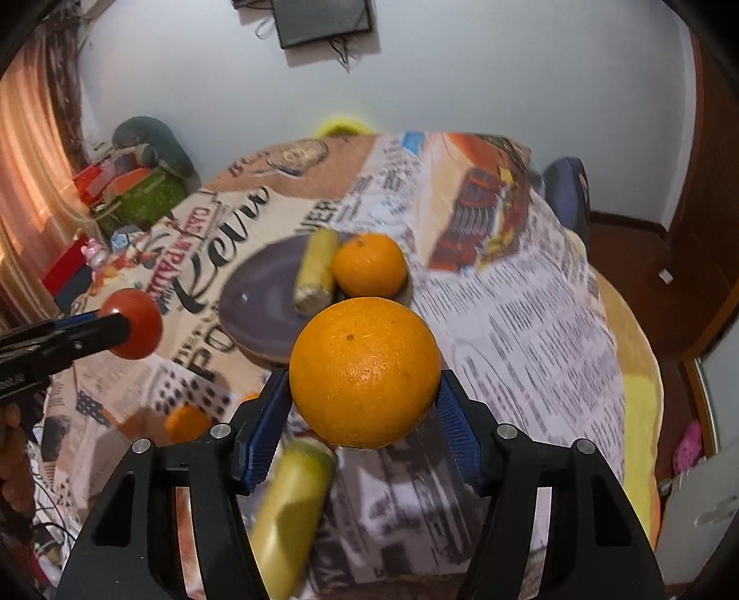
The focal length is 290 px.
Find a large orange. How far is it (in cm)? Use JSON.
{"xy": [365, 361], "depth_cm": 9.4}
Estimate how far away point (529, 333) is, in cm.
21.7
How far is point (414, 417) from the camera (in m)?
0.095
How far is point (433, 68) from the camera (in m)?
0.863
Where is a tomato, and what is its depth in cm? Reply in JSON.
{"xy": [132, 303], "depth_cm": 13.4}
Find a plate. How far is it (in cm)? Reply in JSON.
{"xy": [260, 319], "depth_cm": 26.6}
